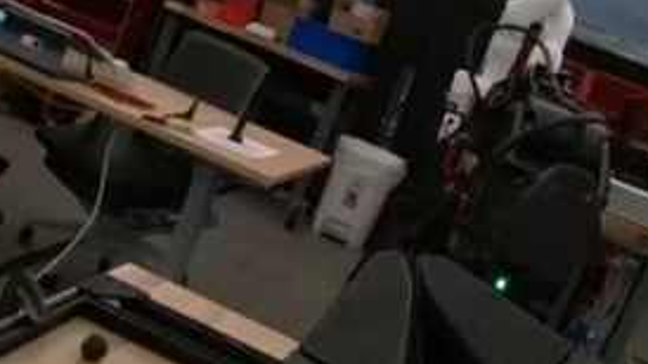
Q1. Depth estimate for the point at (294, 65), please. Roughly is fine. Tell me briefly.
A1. From the lens, the point at (294, 65) is about 184 in away.

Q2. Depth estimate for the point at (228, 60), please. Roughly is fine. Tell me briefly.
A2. From the lens, the point at (228, 60) is about 120 in away.

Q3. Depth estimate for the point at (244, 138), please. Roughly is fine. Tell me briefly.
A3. From the lens, the point at (244, 138) is about 101 in away.

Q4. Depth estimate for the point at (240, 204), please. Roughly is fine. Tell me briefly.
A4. From the lens, the point at (240, 204) is about 179 in away.

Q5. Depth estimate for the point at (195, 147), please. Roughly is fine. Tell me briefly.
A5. From the lens, the point at (195, 147) is about 89 in away.

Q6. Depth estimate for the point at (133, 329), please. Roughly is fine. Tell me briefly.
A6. From the lens, the point at (133, 329) is about 33 in away.

